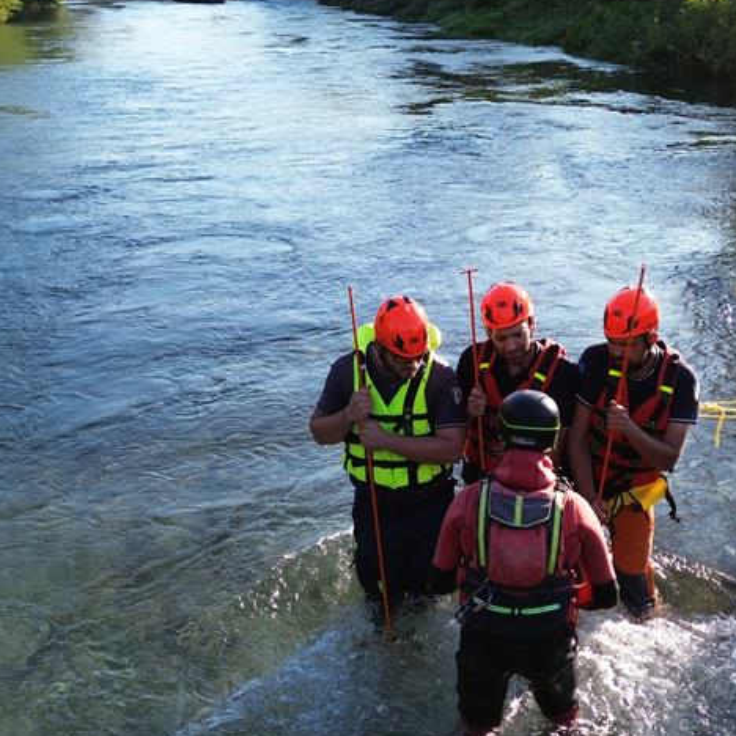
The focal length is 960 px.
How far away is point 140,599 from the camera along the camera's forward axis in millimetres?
6925

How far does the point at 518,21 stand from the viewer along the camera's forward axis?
45271 mm

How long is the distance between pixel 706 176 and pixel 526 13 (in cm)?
2996

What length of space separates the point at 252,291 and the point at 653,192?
8420mm

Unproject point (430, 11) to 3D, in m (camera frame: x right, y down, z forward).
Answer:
(3.62, -20.77, 55.20)

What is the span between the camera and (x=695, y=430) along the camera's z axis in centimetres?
900

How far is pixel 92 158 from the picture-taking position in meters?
21.5

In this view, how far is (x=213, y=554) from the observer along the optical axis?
24.7ft

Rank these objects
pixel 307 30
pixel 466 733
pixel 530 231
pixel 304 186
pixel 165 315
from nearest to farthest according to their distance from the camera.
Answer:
pixel 466 733
pixel 165 315
pixel 530 231
pixel 304 186
pixel 307 30

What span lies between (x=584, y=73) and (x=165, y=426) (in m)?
26.7

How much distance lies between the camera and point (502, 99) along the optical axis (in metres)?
27.7

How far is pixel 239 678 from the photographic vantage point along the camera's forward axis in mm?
6058

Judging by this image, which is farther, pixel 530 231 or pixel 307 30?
pixel 307 30

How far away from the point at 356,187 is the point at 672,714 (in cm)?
1471

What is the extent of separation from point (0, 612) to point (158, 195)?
12.8 m

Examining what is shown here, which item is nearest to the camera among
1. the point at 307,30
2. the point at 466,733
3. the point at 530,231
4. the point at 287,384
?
the point at 466,733

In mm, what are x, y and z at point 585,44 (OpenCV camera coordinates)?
(8621, -12796, 37337)

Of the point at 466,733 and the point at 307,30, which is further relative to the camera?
the point at 307,30

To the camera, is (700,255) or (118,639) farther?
(700,255)

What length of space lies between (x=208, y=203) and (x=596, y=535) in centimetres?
1486

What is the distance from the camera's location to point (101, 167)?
813 inches

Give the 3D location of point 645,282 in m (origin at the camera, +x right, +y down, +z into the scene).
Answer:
(3.67, -1.13, 12.51)

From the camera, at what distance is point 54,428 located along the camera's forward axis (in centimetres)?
964
